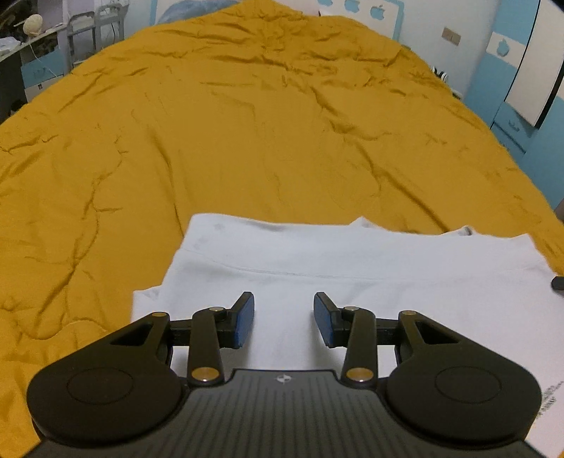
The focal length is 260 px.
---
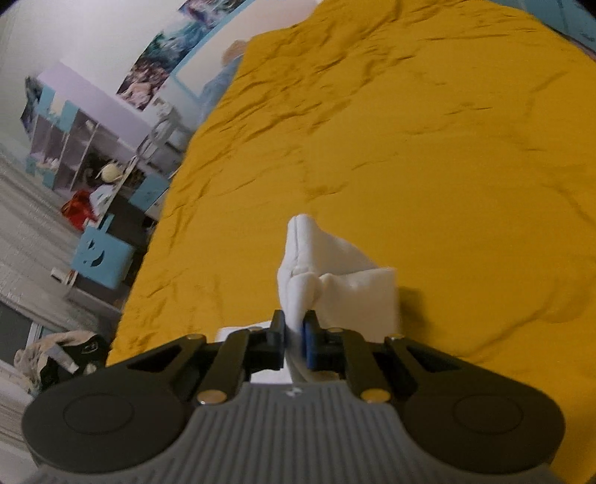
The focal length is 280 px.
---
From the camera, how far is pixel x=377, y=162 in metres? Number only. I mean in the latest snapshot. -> 0.436
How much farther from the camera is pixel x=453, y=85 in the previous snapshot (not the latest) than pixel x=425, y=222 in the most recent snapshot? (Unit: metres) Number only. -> 1.175
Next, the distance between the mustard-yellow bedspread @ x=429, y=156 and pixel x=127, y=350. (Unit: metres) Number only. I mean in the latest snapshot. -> 0.931
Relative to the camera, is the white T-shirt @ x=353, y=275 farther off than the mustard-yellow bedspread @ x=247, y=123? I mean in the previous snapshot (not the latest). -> Nope
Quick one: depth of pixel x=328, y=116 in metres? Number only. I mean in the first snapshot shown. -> 0.429
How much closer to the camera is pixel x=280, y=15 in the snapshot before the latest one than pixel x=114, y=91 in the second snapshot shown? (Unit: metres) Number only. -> 0.667
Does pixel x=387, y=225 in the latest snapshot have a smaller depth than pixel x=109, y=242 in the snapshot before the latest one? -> Nope
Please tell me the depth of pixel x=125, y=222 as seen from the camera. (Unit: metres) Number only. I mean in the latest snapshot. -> 2.119
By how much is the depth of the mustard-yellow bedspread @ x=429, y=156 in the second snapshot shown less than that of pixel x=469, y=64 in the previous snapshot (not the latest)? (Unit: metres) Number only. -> 0.968
